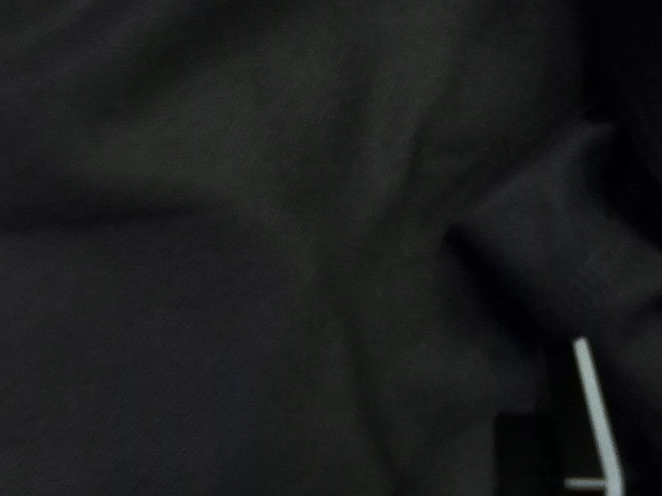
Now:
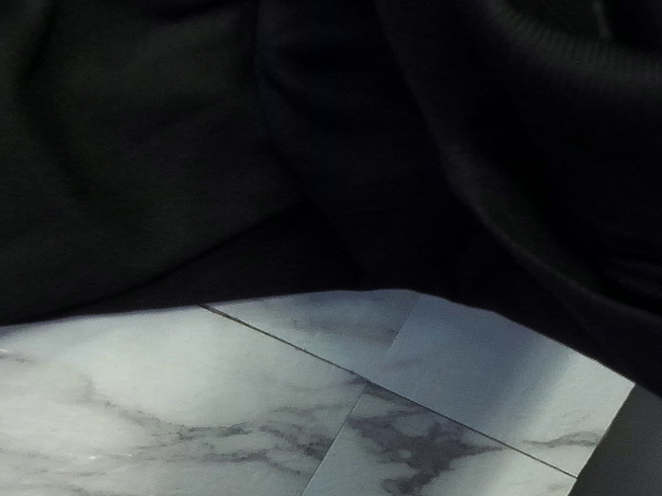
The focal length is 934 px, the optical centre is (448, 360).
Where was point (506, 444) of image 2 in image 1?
out of view
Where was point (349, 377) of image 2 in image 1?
out of view
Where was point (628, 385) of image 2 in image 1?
out of view
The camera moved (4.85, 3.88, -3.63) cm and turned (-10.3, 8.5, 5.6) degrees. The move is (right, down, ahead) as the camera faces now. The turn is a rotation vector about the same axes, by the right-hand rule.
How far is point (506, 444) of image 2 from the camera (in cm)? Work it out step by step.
Same point in image 1: out of view, so can't triangulate
Depth by eye: about 42.1 cm
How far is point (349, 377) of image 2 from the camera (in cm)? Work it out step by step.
Same point in image 1: out of view, so can't triangulate
Depth by eye: about 34.8 cm
